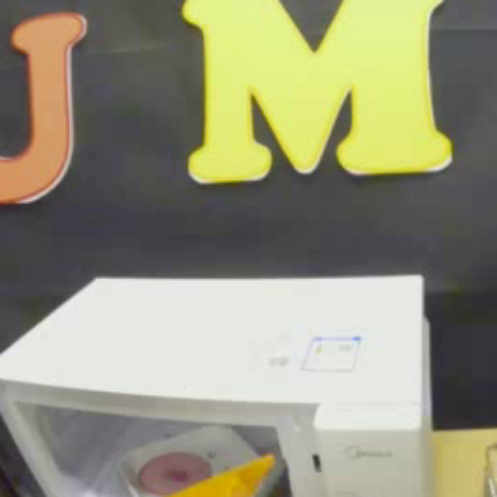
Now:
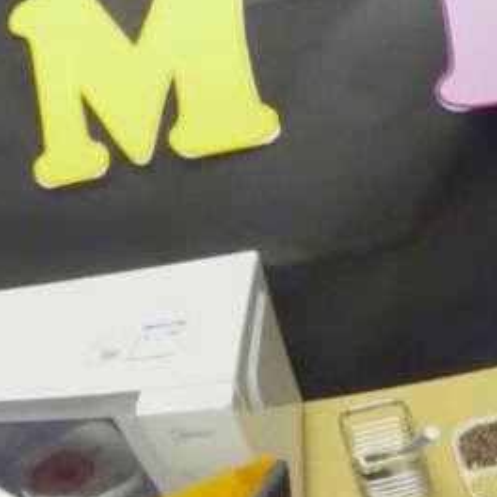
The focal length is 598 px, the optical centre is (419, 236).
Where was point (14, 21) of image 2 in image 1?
[188, 9]
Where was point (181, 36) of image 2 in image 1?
[363, 51]
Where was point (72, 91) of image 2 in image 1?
[242, 89]
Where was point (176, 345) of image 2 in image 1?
[352, 361]
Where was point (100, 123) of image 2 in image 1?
[267, 125]
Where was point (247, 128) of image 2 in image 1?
[418, 153]
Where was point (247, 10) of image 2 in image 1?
[433, 34]
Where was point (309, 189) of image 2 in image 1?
[471, 221]
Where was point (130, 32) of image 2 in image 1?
[311, 39]
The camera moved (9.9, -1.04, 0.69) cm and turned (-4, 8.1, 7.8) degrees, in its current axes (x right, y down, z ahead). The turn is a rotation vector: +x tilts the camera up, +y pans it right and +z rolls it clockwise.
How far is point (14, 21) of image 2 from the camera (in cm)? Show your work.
Match in image 1: (188, 9)
Lens distortion: too large to triangulate
Depth ≈ 63.9 cm
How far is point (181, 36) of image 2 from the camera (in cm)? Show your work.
Match in image 1: (363, 51)
Lens distortion: too large to triangulate
Depth ≈ 72.3 cm
